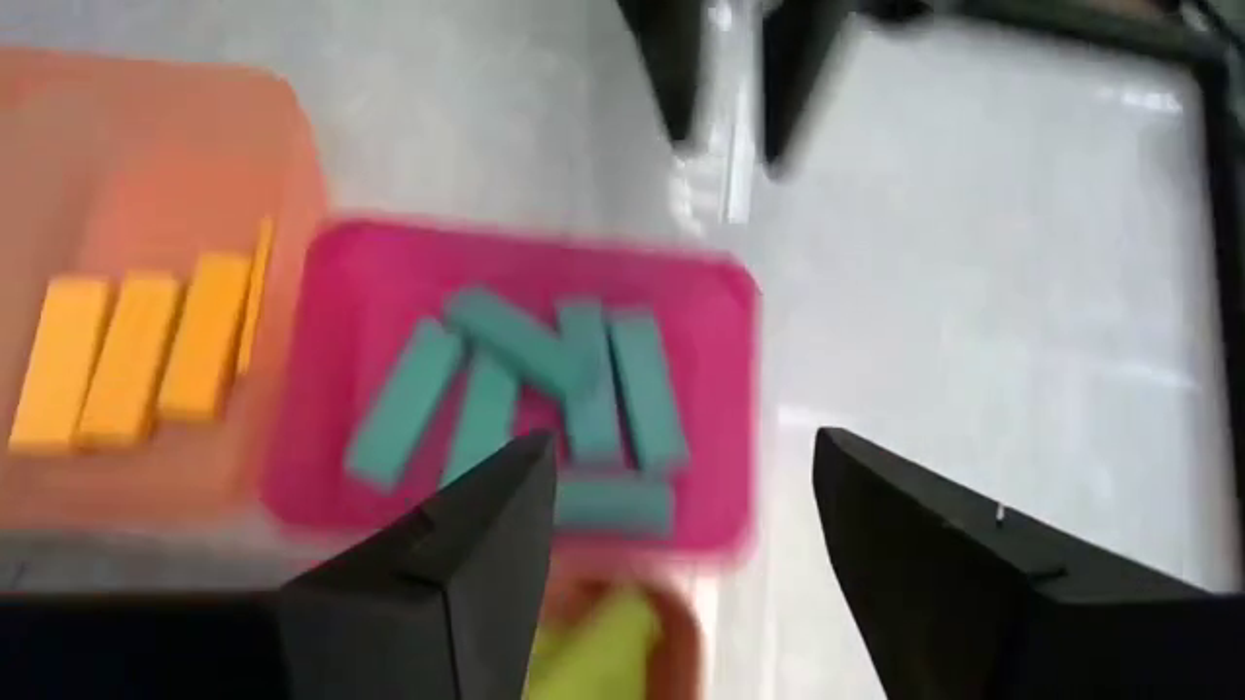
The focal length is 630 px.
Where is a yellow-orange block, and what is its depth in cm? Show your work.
Position in the image: (197, 376)
Edges: (186, 419), (232, 254)
Size in pixels = √((232 − 186)² + (419 − 254)²) = 171 px
Actual size ≈ 7.9 cm
Depth = focal length × actual size ÷ size in pixels = 630 × 7.9 ÷ 171 = 29.1 cm
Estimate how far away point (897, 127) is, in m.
0.379
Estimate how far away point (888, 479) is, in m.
0.082
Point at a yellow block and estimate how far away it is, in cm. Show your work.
Position in the image: (74, 302)
Edges: (38, 453), (83, 278)
Size in pixels = √((83 − 38)² + (453 − 278)²) = 181 px
Actual size ≈ 7.9 cm
Depth = focal length × actual size ÷ size in pixels = 630 × 7.9 ÷ 181 = 27.5 cm
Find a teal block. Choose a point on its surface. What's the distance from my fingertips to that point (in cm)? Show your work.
Where the fingertips would meet: pixel (684, 458), depth ≈ 10.9 cm
Teal block: pixel (386, 436), depth ≈ 28.6 cm
Ahead = object depth − fingertip depth = 28.6 − 10.9 = 17.7 cm
Right of the fingertips ≈ -11.8 cm
Down from the fingertips ≈ 2.0 cm
Straight-line distance = √(ahead² + right² + down²) = √(17.7² + (-11.8)² + 2.0²) = 21.4 cm
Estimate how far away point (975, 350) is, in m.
0.349
